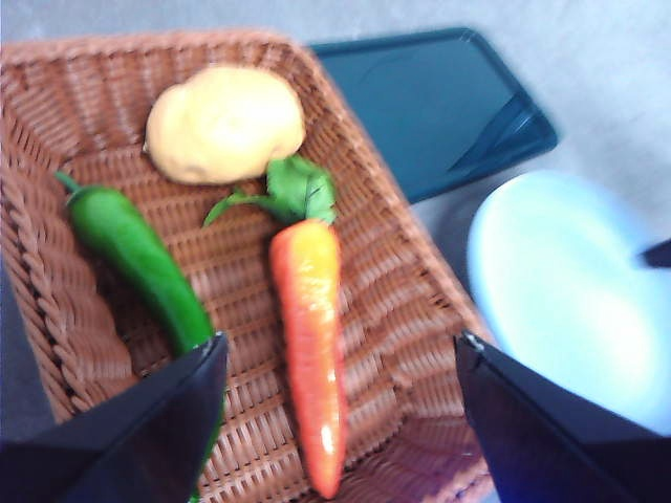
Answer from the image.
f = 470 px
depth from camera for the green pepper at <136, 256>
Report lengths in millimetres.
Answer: About 237 millimetres.
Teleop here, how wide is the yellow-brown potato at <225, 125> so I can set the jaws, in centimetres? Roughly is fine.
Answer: It's about 9 centimetres across.
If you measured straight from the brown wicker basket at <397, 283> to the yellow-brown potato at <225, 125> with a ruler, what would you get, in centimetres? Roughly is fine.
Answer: approx 13 centimetres
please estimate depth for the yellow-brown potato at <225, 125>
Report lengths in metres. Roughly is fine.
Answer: 0.26 metres, roughly.
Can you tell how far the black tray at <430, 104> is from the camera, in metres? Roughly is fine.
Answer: Approximately 0.44 metres.
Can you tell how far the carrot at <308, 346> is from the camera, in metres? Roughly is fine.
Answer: Around 0.25 metres.
